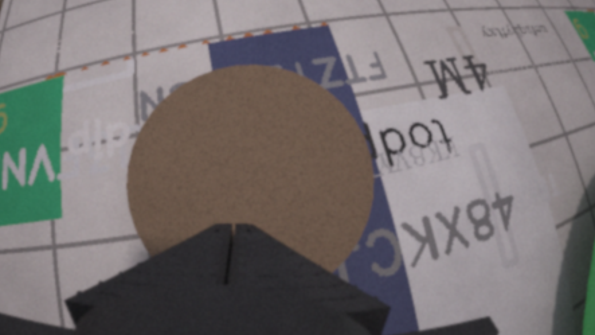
the surface at [259, 162] ahead of fingertips along the gripper's pointing direction (millimetres): 46
the coaster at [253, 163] ahead of fingertips along the gripper's pointing direction (millimetres): 46
the surface at [521, 105] ahead of fingertips along the gripper's pointing direction (millimetres): 68
the surface at [402, 102] ahead of fingertips along the gripper's pointing direction (millimetres): 68
